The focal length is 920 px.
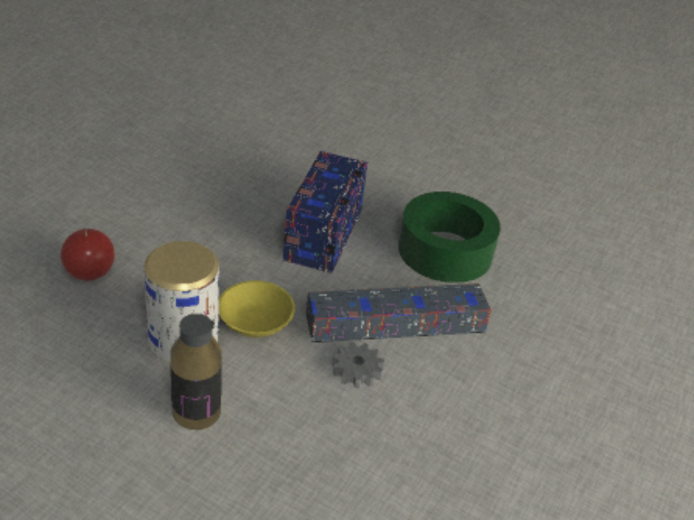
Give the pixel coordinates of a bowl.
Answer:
[255,309]

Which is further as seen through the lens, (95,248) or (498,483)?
(95,248)

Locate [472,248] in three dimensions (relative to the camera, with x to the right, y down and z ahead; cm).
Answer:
(14.3, -1.4, 106.2)

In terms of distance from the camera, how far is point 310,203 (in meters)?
1.050

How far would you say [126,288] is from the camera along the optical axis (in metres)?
1.023

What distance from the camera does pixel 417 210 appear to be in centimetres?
110.7

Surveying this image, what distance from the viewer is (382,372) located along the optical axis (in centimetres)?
95.5

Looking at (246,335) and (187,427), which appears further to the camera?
(246,335)

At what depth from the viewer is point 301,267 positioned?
108.1 centimetres

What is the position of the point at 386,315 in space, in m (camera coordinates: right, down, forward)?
(0.042, 0.058, 0.982)

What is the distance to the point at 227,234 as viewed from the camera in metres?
1.114

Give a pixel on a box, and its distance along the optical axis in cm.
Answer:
(324, 212), 103.9 cm

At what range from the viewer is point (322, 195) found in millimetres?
1064

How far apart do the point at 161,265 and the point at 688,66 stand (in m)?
1.067

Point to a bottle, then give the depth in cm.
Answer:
[196,374], 83.3 cm

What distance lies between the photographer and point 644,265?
114.7cm

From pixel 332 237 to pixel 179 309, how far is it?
0.223 metres

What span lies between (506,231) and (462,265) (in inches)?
5.11

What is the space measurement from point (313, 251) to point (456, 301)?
17.5cm
